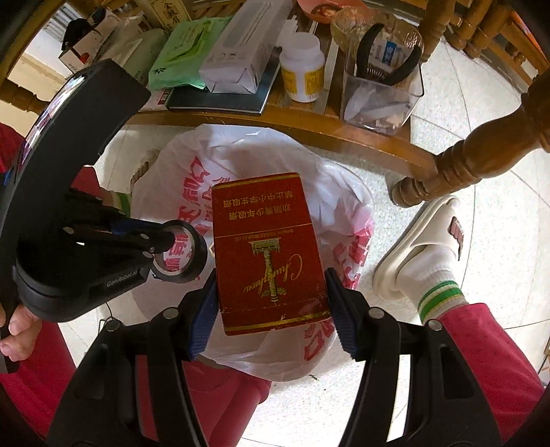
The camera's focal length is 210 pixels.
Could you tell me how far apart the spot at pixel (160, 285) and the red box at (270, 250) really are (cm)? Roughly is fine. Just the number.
20
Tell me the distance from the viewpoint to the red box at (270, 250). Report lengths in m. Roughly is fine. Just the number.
0.11
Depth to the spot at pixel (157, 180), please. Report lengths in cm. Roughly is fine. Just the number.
20
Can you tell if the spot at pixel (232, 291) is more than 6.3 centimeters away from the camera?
Yes.
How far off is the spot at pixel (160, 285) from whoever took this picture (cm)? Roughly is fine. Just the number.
23
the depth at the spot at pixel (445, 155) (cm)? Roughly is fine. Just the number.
19
